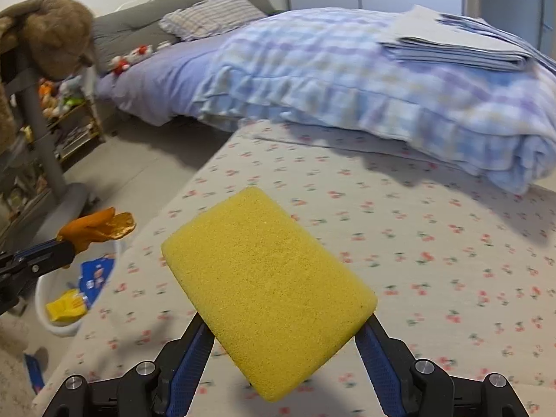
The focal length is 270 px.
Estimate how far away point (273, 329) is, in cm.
9.4
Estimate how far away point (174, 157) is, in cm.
100.7
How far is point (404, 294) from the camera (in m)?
0.228
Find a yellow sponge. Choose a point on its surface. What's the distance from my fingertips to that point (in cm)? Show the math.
Where the fingertips would meet: at (288, 320), depth ≈ 12.9 cm
Yellow sponge: at (269, 293), depth ≈ 10.1 cm
Ahead = object depth − fingertip depth = 10.1 − 12.9 = -2.8 cm
Right of the fingertips ≈ -0.8 cm
Down from the fingertips ≈ -1.9 cm
Straight-line distance = √(ahead² + right² + down²) = √((-2.8)² + (-0.8)² + (-1.9)²) = 3.5 cm
